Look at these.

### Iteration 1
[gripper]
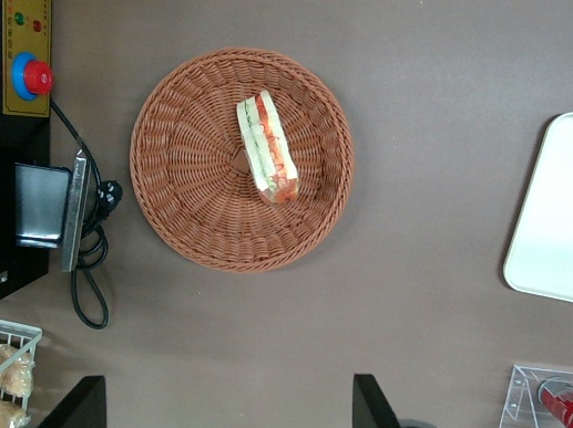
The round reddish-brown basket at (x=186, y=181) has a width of 292 mm.
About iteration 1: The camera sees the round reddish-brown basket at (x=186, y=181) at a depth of 604 mm.

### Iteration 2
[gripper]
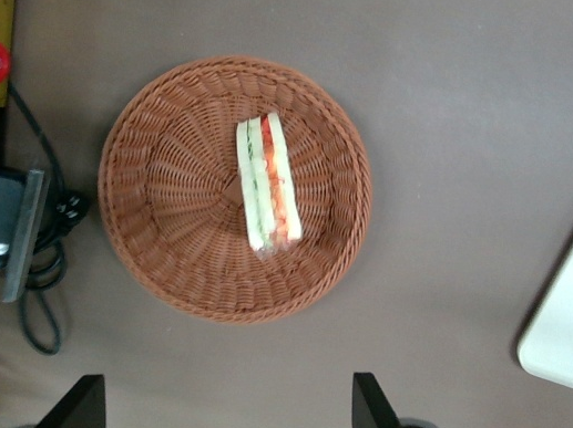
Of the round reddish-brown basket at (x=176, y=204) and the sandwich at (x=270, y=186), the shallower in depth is the sandwich.
